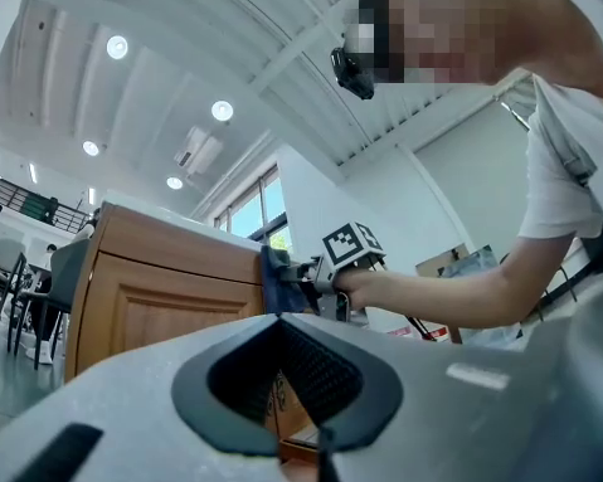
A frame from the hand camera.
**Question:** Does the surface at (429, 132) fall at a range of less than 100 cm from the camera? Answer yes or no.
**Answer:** no

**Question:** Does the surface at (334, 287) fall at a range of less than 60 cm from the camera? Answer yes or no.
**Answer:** yes

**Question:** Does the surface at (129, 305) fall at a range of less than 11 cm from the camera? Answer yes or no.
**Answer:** no

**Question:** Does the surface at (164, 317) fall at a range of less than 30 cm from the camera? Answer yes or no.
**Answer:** yes

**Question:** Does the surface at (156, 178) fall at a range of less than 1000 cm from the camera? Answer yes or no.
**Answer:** yes

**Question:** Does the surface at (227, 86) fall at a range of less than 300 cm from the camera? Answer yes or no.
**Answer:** yes

